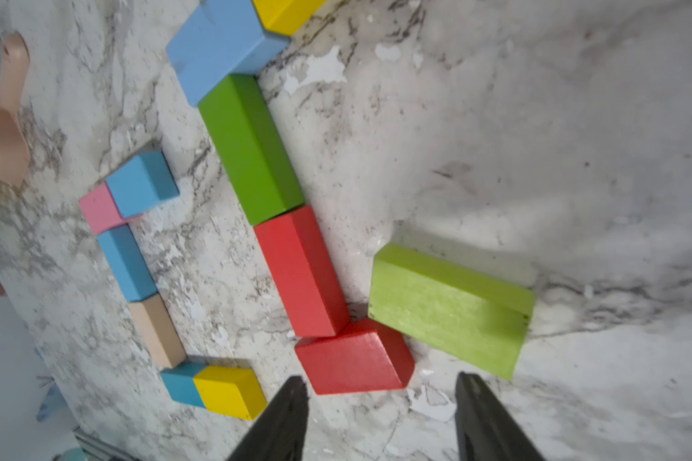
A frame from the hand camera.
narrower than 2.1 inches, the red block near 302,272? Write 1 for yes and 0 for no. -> 1
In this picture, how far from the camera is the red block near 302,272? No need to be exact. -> I'd say 6 inches.
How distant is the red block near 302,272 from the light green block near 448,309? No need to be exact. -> 3 inches
